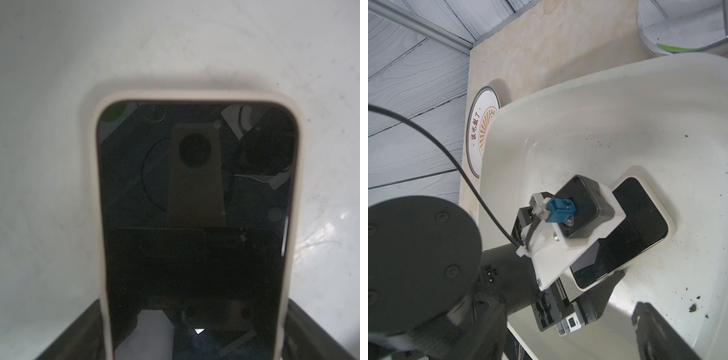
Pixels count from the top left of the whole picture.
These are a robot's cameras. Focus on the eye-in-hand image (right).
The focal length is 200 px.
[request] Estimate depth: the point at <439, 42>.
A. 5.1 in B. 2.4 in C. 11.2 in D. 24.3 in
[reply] D. 24.3 in
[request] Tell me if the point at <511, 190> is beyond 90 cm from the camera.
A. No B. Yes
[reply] A. No
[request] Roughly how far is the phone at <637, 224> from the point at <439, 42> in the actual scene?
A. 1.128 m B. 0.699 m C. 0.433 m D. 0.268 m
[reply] B. 0.699 m
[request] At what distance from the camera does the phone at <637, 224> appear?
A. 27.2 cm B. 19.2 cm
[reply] B. 19.2 cm
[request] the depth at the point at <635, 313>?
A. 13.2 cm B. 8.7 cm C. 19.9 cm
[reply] B. 8.7 cm
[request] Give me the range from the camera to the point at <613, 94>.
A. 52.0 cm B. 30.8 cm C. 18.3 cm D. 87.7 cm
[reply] C. 18.3 cm
